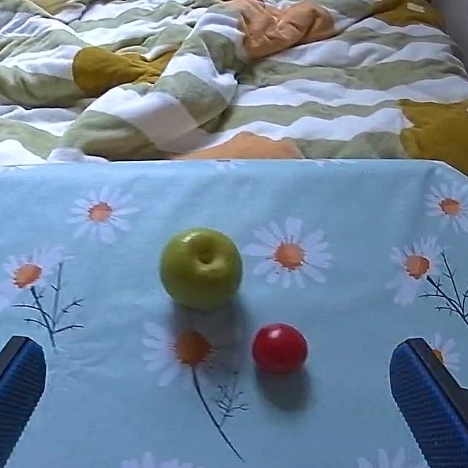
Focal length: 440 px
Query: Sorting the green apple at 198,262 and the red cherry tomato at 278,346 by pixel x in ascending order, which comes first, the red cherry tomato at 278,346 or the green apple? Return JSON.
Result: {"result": "the green apple"}
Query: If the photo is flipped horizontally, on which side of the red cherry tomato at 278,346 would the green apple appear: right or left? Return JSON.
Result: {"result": "right"}
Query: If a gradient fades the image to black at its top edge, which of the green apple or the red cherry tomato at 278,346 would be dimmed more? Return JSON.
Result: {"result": "the green apple"}
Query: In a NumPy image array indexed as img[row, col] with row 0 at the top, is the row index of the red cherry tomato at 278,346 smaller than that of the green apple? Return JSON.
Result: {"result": "no"}
